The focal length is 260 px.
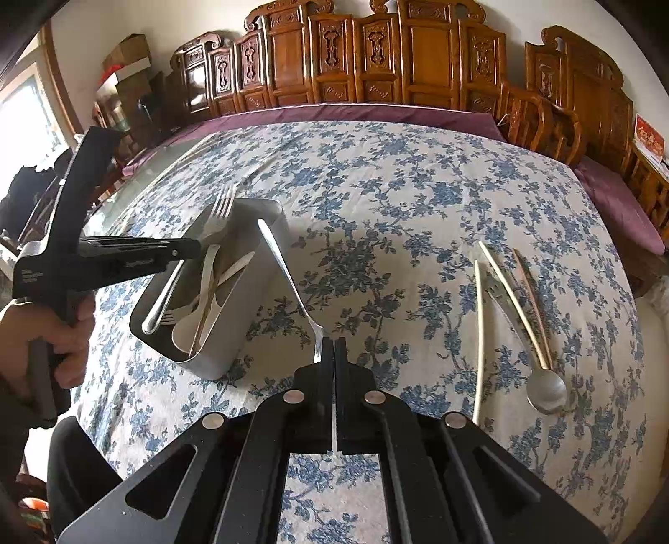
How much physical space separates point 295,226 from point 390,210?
12.8 cm

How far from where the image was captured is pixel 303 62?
36.68 inches

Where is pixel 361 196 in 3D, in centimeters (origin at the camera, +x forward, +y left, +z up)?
(35.5, -4.2, 12.3)

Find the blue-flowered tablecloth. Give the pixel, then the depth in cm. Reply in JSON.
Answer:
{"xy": [397, 187], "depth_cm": 35.9}

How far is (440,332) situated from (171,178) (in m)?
0.674

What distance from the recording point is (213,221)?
1.001 ft

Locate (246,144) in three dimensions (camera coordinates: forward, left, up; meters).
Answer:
(0.553, 0.217, 0.344)

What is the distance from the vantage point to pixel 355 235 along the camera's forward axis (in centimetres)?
31.1

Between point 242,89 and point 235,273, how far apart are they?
56.72 inches

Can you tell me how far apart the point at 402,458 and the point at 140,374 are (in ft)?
1.031

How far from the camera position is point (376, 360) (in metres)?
0.219

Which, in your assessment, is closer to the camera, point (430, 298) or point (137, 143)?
point (430, 298)

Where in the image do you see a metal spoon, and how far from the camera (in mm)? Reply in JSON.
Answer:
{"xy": [284, 272], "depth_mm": 289}

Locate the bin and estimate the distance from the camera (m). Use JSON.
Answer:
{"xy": [246, 309], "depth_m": 0.241}

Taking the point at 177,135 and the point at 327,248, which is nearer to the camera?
the point at 327,248

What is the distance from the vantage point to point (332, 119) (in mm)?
856

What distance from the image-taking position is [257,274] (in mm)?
250

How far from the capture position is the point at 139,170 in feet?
2.218

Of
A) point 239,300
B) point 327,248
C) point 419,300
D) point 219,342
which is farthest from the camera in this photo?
point 327,248

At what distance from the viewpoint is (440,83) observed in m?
0.810

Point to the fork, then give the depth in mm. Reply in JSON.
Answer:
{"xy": [217, 215], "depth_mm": 305}
